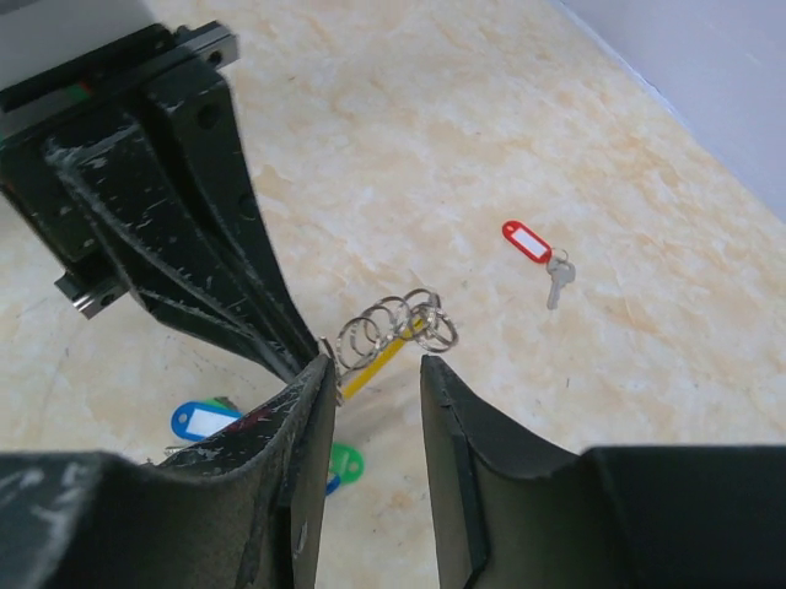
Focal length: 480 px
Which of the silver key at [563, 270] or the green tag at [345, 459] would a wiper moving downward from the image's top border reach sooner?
the silver key
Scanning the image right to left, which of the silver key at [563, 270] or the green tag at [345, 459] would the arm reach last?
the green tag
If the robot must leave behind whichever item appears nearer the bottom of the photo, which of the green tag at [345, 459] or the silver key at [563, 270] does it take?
the silver key
